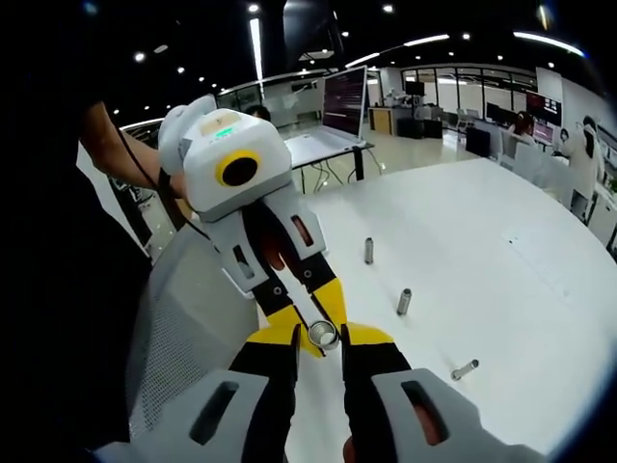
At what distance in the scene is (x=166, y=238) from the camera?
225.0 centimetres

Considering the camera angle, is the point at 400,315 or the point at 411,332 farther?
the point at 400,315

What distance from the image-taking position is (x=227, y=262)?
0.462 feet

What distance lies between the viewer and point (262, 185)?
127 mm

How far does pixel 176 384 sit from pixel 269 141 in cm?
28.8

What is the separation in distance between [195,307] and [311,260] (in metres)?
0.232

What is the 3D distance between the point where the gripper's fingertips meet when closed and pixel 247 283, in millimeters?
64

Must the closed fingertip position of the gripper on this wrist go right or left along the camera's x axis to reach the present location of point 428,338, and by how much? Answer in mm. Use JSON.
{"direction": "right", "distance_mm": 161}

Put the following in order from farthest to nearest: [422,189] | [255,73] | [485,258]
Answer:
[255,73]
[422,189]
[485,258]

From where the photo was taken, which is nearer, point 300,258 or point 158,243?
point 300,258

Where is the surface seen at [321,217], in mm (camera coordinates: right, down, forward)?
(14, -49, 545)

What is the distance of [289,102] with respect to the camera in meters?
5.380

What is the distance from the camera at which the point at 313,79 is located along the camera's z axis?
5.022 meters

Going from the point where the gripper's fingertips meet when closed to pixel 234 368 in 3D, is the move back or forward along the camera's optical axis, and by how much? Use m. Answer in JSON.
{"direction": "back", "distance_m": 0.065}

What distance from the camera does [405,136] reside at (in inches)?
172.60

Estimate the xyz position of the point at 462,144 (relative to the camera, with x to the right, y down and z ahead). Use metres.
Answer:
(3.562, -2.238, 3.680)

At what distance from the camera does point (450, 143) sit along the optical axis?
3.817 metres

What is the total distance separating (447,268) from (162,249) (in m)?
2.800

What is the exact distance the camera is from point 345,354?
0.079 metres

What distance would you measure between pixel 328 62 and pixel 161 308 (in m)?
7.006

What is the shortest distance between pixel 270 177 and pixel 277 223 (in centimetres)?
4.2

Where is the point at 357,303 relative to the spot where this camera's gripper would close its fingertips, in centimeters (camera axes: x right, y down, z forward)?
(6.3, 4.9, 19.4)

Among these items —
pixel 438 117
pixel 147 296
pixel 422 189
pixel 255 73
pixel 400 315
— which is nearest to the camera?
pixel 147 296

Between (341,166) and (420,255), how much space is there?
2907 mm

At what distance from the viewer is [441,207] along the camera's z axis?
19.25 inches

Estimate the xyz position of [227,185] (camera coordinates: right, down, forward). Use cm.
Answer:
(-5.4, -3.0, 11.2)

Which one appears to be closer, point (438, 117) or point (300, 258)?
point (300, 258)
